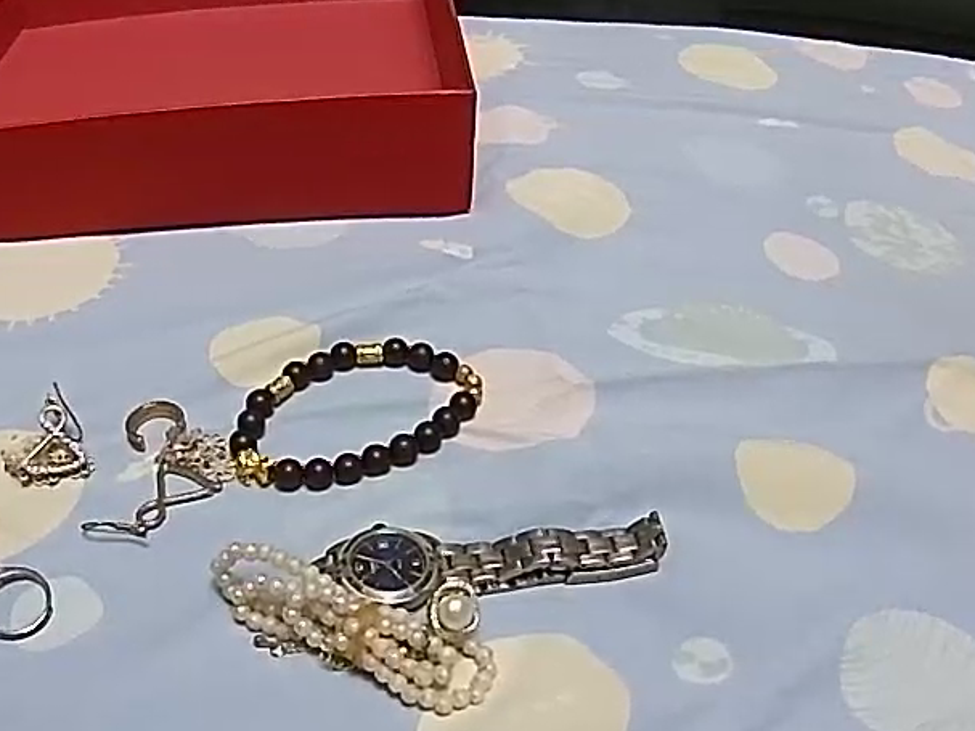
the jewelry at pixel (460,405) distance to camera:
27.7 centimeters.
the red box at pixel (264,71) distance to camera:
44.4 centimeters.
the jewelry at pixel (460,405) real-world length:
7.5 centimeters.
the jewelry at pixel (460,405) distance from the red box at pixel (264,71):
25.3 centimeters.
